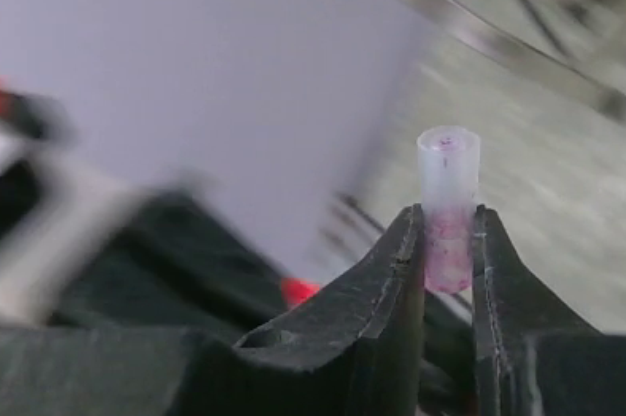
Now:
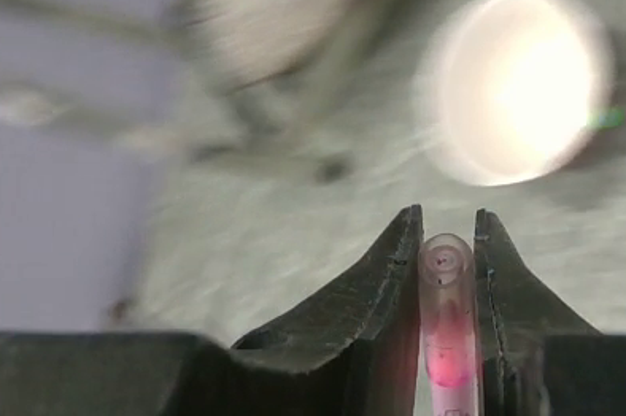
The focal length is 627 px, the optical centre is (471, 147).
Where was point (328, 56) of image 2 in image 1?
out of view
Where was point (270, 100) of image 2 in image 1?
[568, 20]
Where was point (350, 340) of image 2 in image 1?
on the gripper
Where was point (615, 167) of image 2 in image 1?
out of view
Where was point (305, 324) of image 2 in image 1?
on the gripper
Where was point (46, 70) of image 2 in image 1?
out of view
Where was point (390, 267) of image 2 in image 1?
on the gripper
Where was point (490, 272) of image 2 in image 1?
on the gripper
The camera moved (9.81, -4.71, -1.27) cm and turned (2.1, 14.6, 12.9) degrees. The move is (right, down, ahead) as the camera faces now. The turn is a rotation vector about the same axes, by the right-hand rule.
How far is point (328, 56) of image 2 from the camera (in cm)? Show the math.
Same point in image 1: out of view, so can't triangulate
Depth by eye ≈ 45.1 cm
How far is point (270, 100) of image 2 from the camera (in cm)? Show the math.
Same point in image 1: (568, 20)
Lens distortion: small
Without the rotation = (568, 20) rotated by (-2.1, -14.6, -12.9) degrees = (380, 43)
Disparity in x = 380 - 270 = 110 px
Pixels from centre = 380 - 471 = -91 px
Depth = (focal length · move right - pixels from centre · move ahead) / disparity = (627 · 9.81 - (-91) · (-1.27)) / 110 = (6150.87 - 115.57) / 110 = 6035.3 / 110 = 54.9 cm
